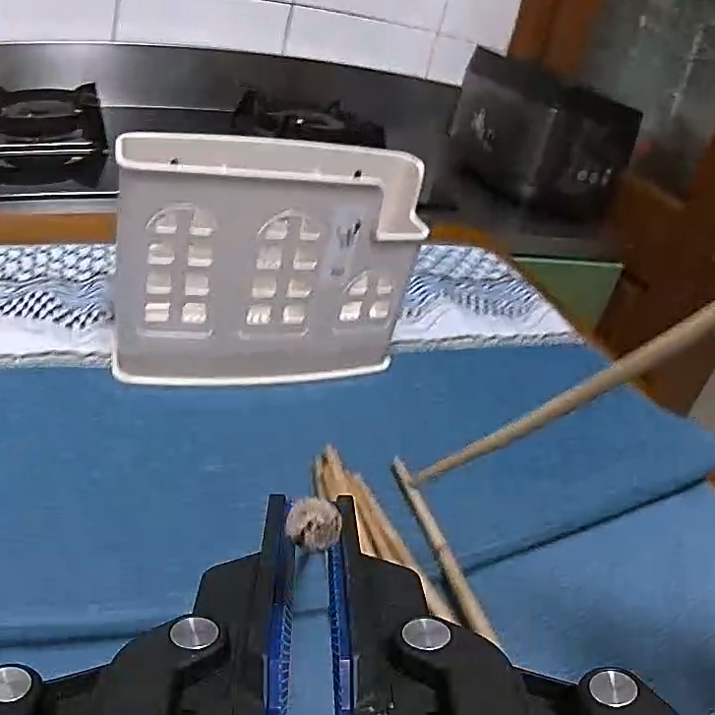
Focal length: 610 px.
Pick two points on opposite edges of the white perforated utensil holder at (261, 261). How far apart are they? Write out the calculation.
Real span ≈ 15.8 cm
Edge pixels: (267, 384), (270, 138)
Apparent span = √((270 - 267)² + (384 - 138)²) = 246 px
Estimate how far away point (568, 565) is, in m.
0.323
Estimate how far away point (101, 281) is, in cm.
45.2
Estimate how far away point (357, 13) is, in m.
1.064
